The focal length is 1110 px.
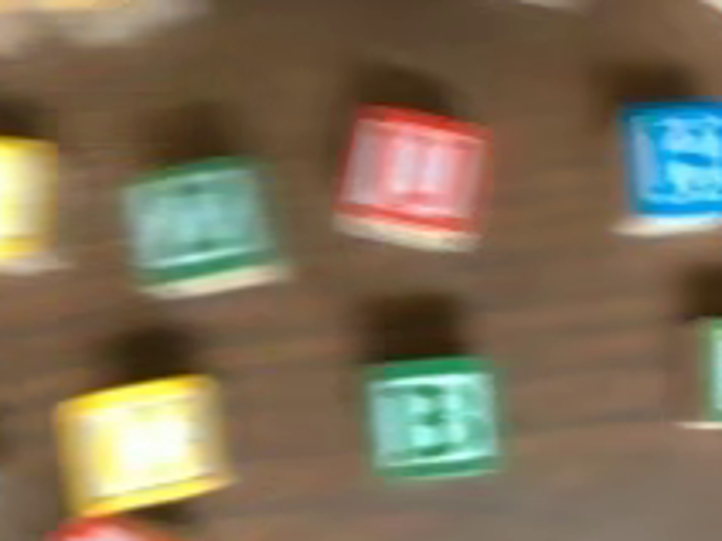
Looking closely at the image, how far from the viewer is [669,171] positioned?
0.947 ft

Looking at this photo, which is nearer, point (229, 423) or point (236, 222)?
point (236, 222)

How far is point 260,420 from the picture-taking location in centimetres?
31.7

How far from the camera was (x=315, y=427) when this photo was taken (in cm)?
31.6

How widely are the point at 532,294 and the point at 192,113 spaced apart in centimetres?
11.1

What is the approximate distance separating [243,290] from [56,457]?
2.72 inches

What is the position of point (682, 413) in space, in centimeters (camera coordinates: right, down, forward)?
(9.4, 4.2, 31.2)

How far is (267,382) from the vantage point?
1.044 feet

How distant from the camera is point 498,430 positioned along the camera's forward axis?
0.313 meters

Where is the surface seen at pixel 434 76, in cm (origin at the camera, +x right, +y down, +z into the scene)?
(2.3, -5.7, 32.8)

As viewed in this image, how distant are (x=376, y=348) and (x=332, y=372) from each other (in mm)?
14

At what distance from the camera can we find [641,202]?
288 mm

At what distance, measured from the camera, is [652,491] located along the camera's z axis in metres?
0.309

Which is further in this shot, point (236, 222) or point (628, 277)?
point (628, 277)

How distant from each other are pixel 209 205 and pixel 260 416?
0.063 metres

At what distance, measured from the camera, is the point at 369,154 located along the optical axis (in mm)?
294

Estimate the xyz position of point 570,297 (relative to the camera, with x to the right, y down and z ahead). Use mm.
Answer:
(61, 8, 318)

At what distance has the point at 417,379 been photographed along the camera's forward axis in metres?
0.285

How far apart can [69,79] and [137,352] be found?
81 mm

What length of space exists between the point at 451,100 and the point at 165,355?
110mm
